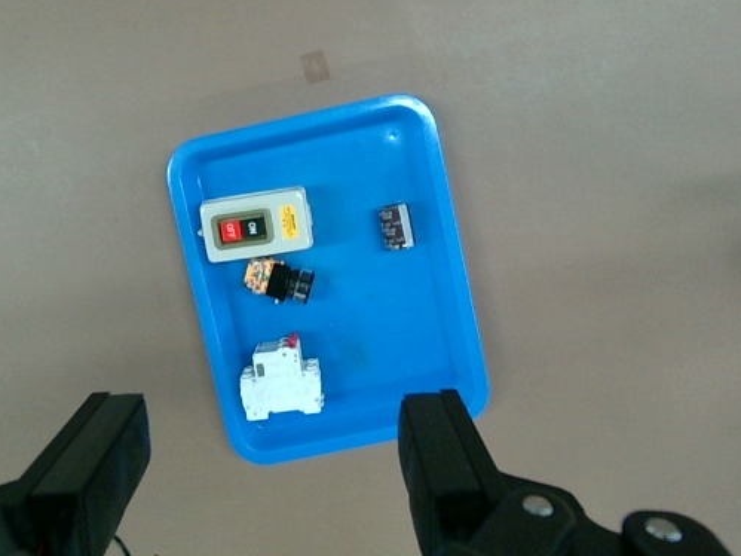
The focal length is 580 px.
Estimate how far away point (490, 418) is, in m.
0.592
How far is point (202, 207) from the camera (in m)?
0.531
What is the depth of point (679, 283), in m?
0.576
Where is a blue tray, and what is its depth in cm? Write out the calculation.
Position in the image: (386, 321)
Edge pixels: (294, 118), (365, 443)
Apparent size = sqrt((365 - 294)^2 + (443 - 118)^2) = 333 px
Real size: about 32.6 cm
Distance = focal length * real size / apparent size = 580 * 32.6 / 333 = 56.8 cm
